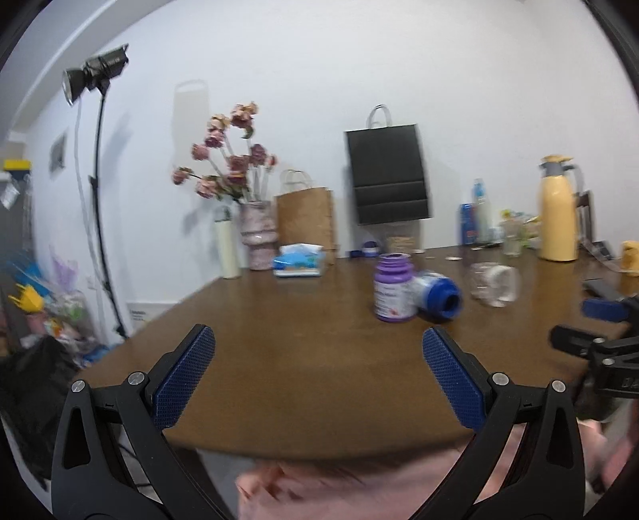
**Question:** How long is the purple jar seen at (393, 295) please? [cm] Number only.
**Answer:** 10.6

**Question:** Give me the depth of the purple jar seen at (393, 295). [cm] Number only.
**Answer:** 35.3

